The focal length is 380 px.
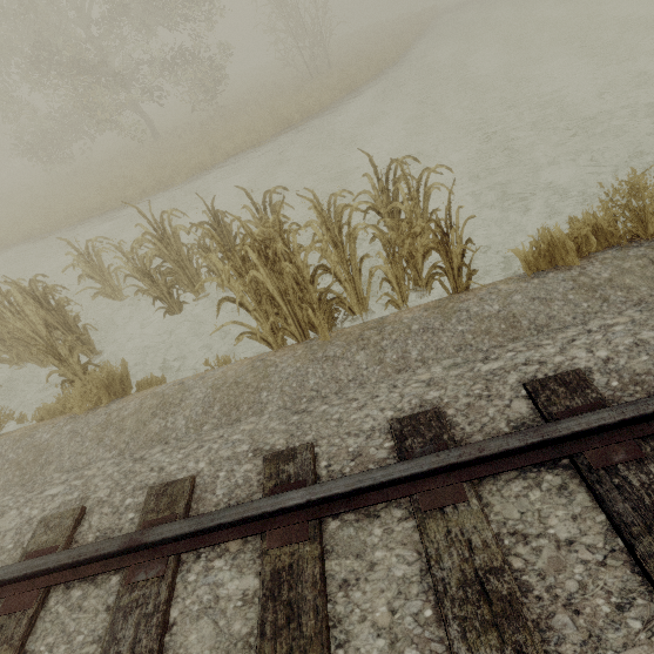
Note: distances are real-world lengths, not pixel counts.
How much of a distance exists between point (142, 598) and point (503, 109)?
38.7ft

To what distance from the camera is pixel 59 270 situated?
11.1 m

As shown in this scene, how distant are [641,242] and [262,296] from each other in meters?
3.91

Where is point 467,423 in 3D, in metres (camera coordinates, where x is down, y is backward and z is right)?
(0.67, -2.66, 0.98)

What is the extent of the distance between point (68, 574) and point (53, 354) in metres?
3.11

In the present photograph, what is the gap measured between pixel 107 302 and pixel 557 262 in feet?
28.3

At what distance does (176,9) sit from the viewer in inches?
577

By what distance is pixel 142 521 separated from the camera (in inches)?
112

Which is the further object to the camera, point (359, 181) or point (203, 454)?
point (359, 181)

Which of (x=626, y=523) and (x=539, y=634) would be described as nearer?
(x=539, y=634)

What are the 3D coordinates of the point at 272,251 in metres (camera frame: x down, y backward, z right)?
(-0.85, -4.15, -0.60)

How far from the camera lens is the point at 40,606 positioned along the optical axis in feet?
8.75

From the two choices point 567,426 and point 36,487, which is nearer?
point 567,426

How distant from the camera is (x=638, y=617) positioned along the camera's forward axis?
68.8 inches

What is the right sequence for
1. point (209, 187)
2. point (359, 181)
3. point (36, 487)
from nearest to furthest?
point (36, 487) < point (359, 181) < point (209, 187)

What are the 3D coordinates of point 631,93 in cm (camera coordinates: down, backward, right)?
(-512, -794, 664)

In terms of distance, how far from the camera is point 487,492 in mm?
2302

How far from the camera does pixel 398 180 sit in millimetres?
5334

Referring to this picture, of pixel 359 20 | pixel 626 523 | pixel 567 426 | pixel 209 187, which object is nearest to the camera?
pixel 626 523

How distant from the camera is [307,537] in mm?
2389

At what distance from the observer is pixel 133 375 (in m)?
5.99

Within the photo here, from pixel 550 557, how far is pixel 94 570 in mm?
2868

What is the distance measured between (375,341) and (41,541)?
319 cm
